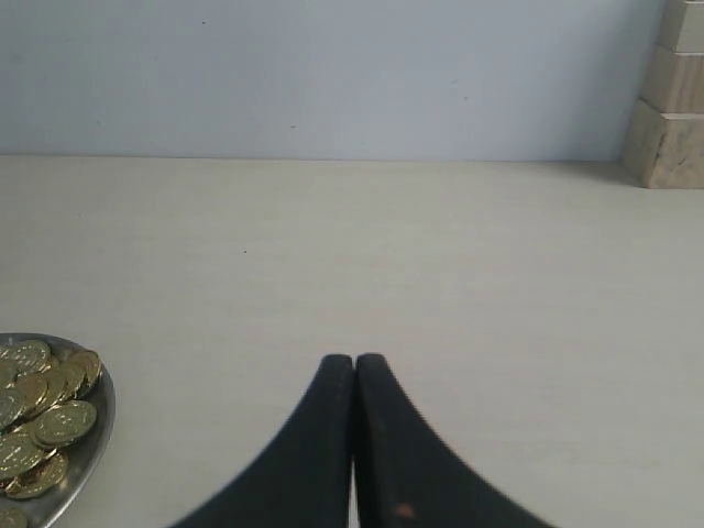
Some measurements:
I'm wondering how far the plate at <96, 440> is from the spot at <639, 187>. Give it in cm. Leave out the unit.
58.4

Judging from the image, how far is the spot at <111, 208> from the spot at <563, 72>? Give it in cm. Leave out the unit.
52.2

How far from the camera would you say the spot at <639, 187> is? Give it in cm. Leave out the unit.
61.3

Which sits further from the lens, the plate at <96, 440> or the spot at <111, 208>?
spot at <111, 208>

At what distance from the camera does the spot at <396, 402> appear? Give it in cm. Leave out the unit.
9.3

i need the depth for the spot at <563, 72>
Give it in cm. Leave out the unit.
61.6

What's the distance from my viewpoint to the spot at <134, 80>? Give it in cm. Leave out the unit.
66.3

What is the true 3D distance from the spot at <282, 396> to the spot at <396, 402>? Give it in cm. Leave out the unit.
28.1

